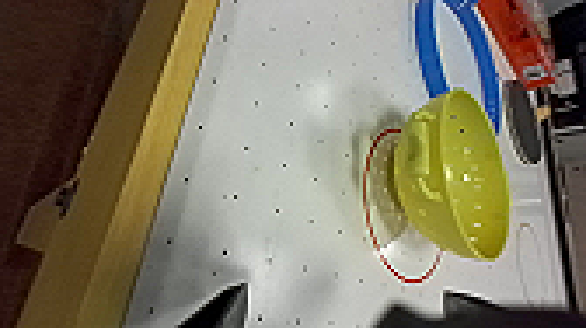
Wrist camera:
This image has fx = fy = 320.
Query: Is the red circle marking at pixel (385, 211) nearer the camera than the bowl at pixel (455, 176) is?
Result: Yes
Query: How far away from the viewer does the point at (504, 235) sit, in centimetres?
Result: Roughly 23.2 cm
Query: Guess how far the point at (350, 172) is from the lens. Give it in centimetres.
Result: Roughly 21.3 cm
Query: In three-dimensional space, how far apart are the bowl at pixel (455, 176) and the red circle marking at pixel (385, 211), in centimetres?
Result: Roughly 8.3 cm
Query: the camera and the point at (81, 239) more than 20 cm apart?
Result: No
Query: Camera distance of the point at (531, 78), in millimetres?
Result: Roughly 612 mm
